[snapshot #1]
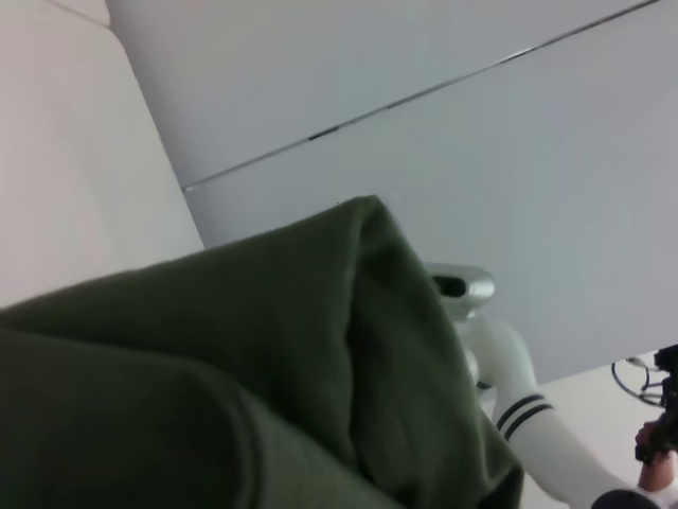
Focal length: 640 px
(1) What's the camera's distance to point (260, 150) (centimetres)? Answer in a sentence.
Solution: I'd estimate 76.6 cm.
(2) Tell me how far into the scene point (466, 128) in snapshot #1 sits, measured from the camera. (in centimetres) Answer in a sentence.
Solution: It's roughly 73.0 cm from the lens.
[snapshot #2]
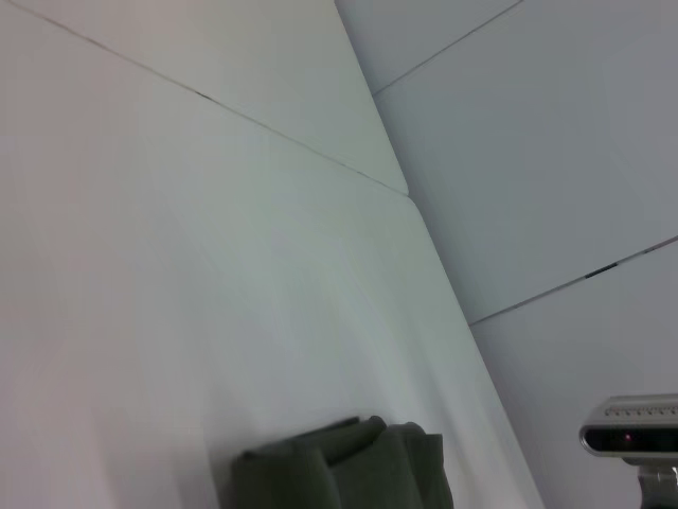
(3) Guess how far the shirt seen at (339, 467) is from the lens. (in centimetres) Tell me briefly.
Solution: 39.5 cm or so.
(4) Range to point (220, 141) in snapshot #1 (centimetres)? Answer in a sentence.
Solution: Point (220, 141) in snapshot #1 sits about 77.1 cm away.
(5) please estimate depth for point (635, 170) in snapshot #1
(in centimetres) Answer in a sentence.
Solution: The camera is 71.5 cm from point (635, 170) in snapshot #1.
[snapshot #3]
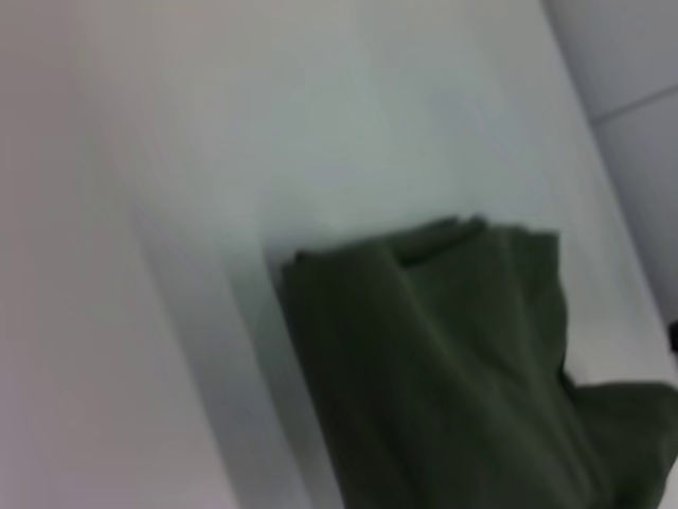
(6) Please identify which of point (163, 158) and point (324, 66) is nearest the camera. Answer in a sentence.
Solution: Point (163, 158) is closest.
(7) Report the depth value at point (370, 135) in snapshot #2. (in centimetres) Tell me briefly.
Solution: About 86.4 cm from the camera.
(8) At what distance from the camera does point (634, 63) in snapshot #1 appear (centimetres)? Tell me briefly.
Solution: 69.6 cm or so.
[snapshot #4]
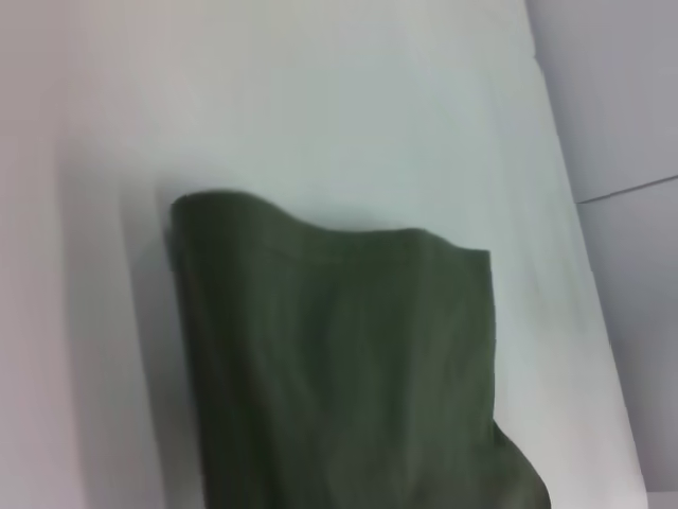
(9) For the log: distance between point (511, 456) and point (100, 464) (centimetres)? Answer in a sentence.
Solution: It comes to 29.6 cm.
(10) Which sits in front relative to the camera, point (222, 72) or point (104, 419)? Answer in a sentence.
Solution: That would be point (104, 419).
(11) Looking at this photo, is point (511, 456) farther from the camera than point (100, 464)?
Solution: yes
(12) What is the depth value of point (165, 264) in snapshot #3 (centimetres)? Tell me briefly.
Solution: Approximately 22.3 cm.
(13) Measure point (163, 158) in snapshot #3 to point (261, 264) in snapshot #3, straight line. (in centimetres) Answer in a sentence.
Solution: I'd say 5.5 cm.
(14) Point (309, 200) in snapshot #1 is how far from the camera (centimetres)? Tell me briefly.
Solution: 76.8 cm or so.
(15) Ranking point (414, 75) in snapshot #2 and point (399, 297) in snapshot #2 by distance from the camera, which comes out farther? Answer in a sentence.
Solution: Point (414, 75) in snapshot #2 is more distant.
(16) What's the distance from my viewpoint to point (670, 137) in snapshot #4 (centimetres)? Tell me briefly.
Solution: Looks like 78.3 cm.
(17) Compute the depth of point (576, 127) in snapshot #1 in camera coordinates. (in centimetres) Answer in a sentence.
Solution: I'd say 71.4 cm.
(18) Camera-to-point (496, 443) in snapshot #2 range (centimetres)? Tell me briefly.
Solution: 74.8 cm, roughly.
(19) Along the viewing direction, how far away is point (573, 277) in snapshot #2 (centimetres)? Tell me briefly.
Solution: Estimated at 82.4 cm.
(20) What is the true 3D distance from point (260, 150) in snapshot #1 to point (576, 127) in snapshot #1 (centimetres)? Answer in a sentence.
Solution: That's roughly 35.8 cm.
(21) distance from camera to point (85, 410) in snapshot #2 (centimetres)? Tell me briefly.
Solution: About 28.8 cm from the camera.
